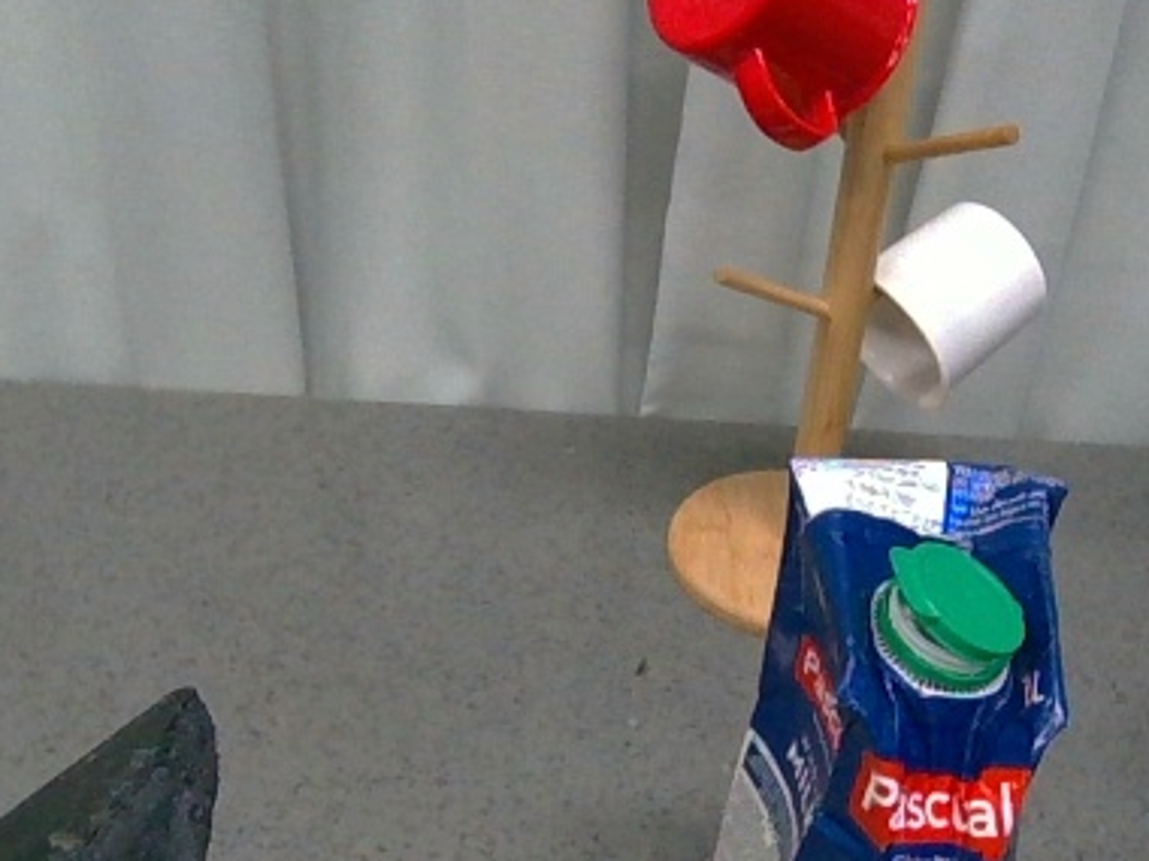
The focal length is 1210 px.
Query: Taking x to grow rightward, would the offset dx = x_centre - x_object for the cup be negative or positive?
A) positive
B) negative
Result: B)
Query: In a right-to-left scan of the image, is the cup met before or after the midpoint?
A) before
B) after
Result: A)
